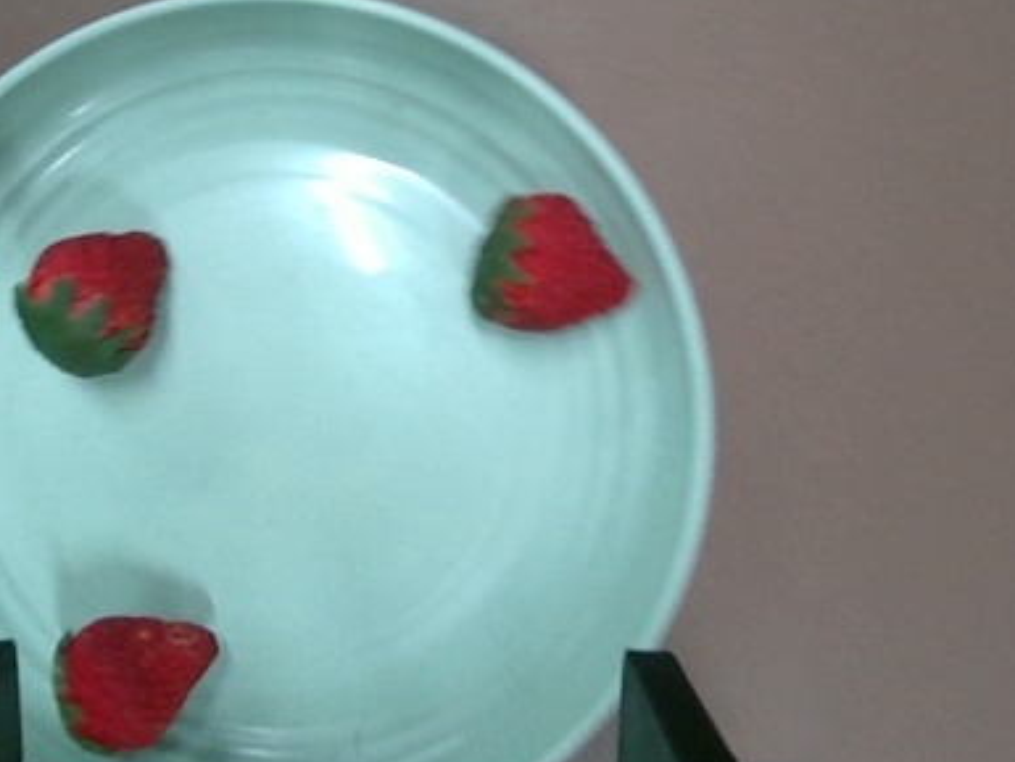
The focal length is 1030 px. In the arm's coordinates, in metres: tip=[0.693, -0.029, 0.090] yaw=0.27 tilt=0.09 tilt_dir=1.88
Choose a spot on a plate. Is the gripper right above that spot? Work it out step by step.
Plate: pixel (425, 512)
Spot straight below the gripper: (345, 572)
Gap right in the picture ≈ 0.020 m
Gap up in the picture ≈ 0.014 m
Picture right, in the arm's axes = (cos(yaw), sin(yaw)) = (cos(0.27), sin(0.27)) = (0.964, 0.267)
Picture up, in the arm's axes = (-sin(yaw), cos(yaw)) = (-0.267, 0.964)
Move = gap right × picture right + gap up × picture up = 0.020 × (0.964, 0.267) + 0.014 × (-0.267, 0.964) = (0.016, 0.019) m
New position = tip + move = (0.693, -0.029) + (0.016, 0.019) = (0.709, -0.010) m
Length of the move = √(0.016² + 0.019²) = 0.025 m
Lined up (within 0.02 m)? 0.025 ≥ 0.02, so no
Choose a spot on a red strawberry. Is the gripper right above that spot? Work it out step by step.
Red strawberry: pixel (549, 275)
Spot straight below the gripper: (345, 572)
Gap right in the picture ≈ 0.048 m
Gap up in the picture ≈ 0.071 m
Picture right, in the arm's axes = (cos(yaw), sin(yaw)) = (cos(0.27), sin(0.27)) = (0.964, 0.267)
Picture up, in the arm's axes = (-sin(yaw), cos(yaw)) = (-0.267, 0.964)
Move = gap right × picture right + gap up × picture up = 0.048 × (0.964, 0.267) + 0.071 × (-0.267, 0.964) = (0.027, 0.081) m
New position = tip + move = (0.693, -0.029) + (0.027, 0.081) = (0.720, 0.052) m
Length of the move = √(0.027² + 0.081²) = 0.085 m
Lined up (within 0.02 m)? 0.085 ≥ 0.02, so no
